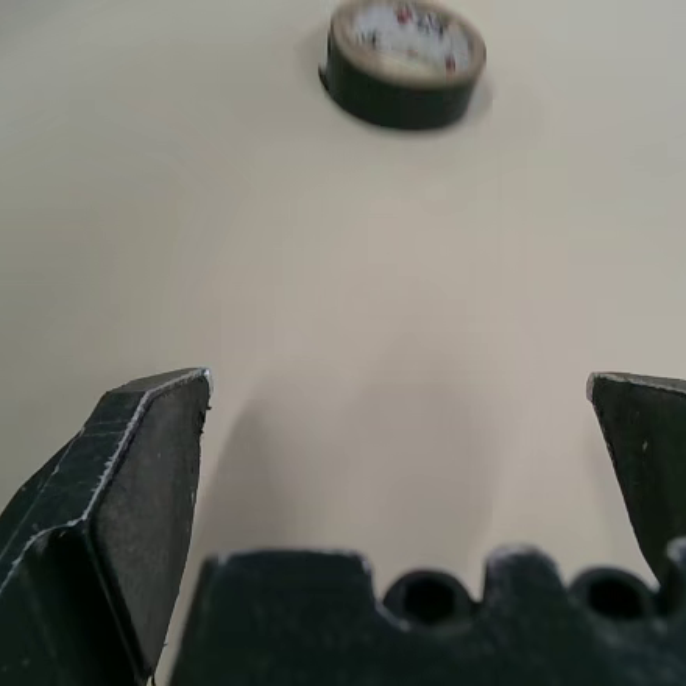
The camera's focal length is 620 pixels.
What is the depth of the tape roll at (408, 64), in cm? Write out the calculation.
Real size ~ 4.9 cm
Edges: (327, 49), (477, 77)
Apparent size = sqrt((477 - 327)**2 + (77 - 49)**2) = 153 px
Distance = focal length * real size / apparent size = 620 * 4.9 / 153 = 19.9 cm
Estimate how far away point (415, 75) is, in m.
0.184
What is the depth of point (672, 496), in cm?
8.1
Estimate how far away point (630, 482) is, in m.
0.093
